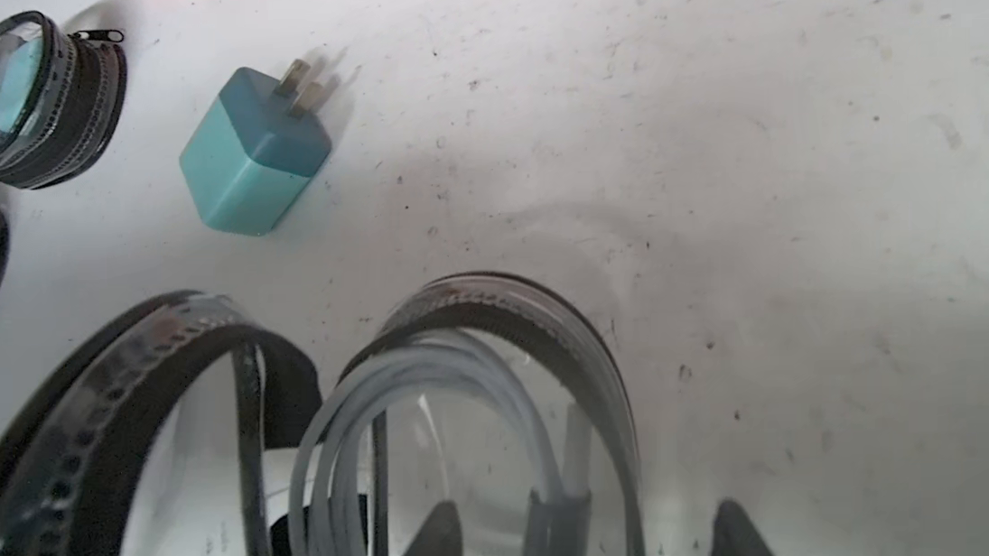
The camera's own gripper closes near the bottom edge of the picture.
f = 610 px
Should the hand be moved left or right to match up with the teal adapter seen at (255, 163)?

left

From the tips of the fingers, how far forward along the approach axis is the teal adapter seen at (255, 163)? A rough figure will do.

~5 in

